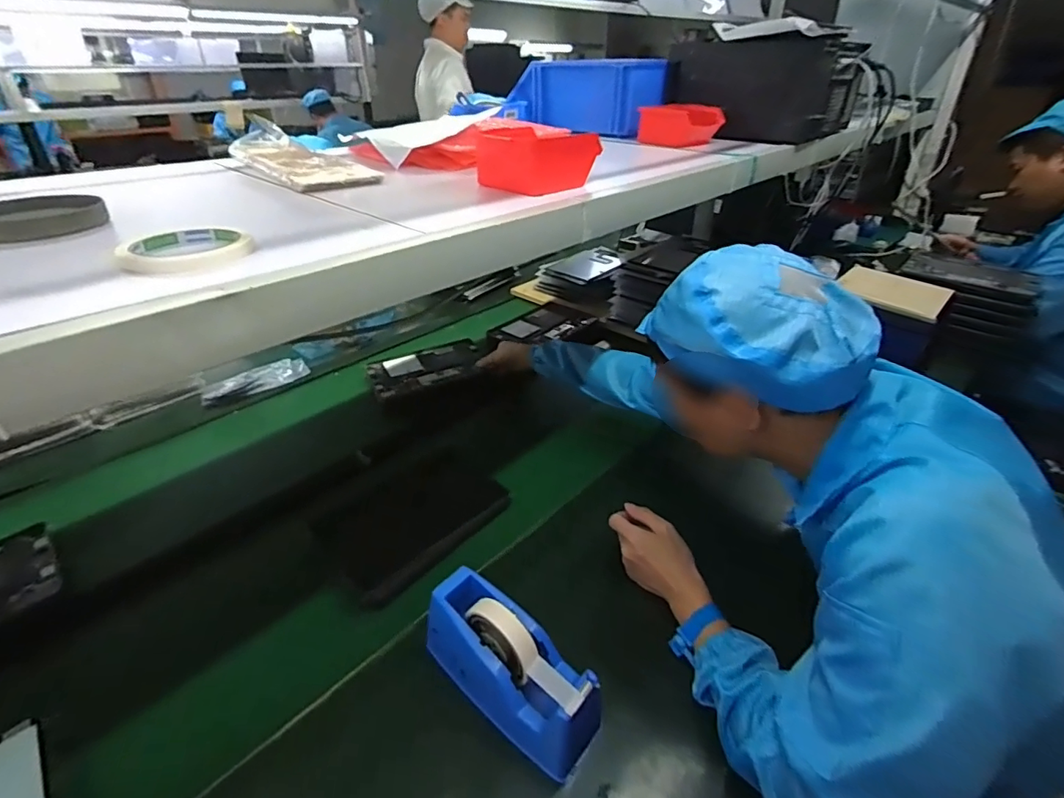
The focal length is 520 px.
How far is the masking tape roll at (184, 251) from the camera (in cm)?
43.1
